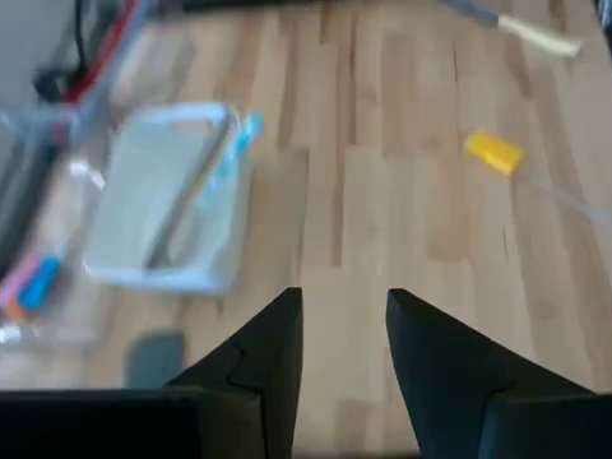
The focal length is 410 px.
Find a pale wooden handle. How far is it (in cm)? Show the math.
Position in the image: (561, 45)
Edge pixels: (498, 23), (578, 50)
Span in pixels = √((578 - 498)² + (50 - 23)²) = 84 px
Physical span ≈ 10.4 cm
Distance = focal length · physical span / span in pixels = 410 · 10.4 / 84 = 50.8 cm
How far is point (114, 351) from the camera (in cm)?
43.1
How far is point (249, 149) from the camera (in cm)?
52.0
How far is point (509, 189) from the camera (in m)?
0.441
